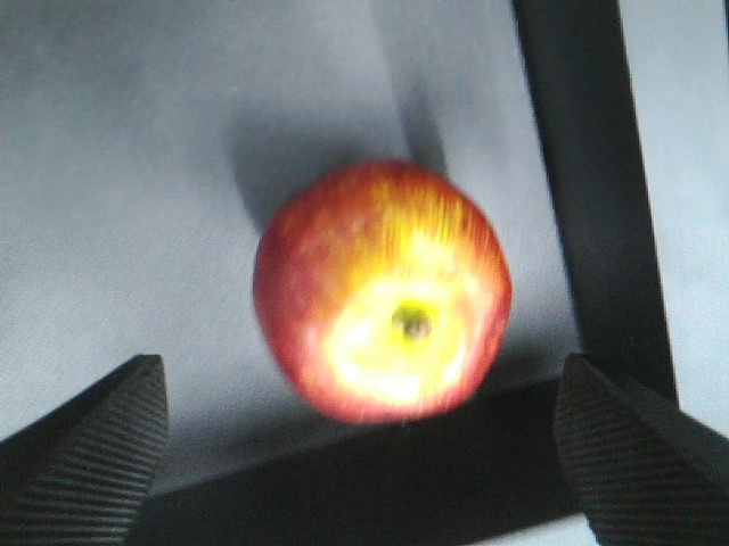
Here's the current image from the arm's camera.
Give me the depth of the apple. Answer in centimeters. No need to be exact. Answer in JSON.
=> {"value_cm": 14}
